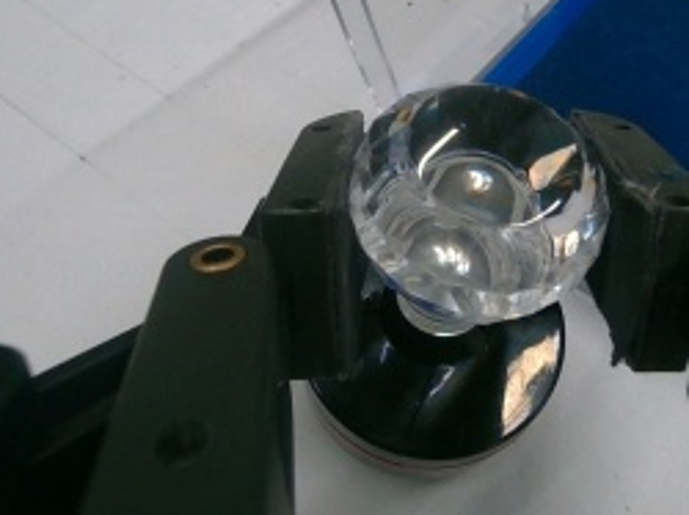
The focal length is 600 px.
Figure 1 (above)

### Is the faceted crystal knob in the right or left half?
right

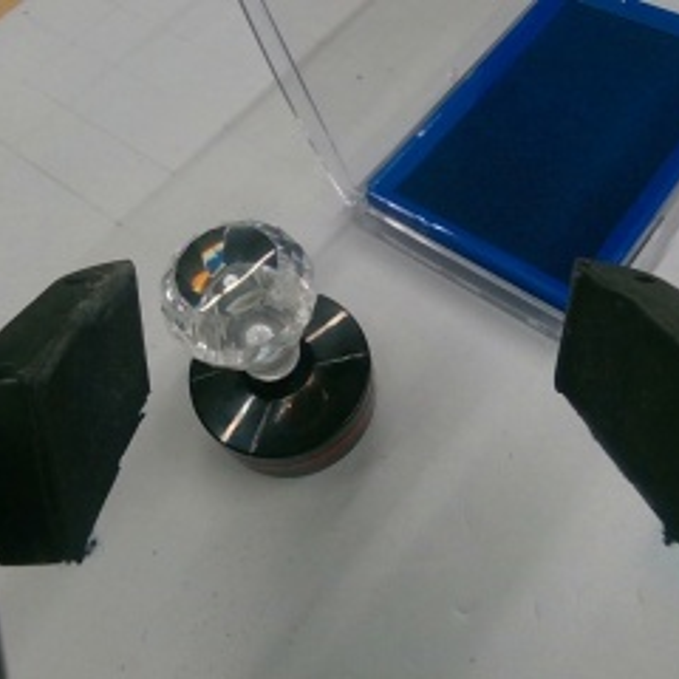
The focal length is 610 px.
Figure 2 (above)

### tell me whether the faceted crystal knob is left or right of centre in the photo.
left

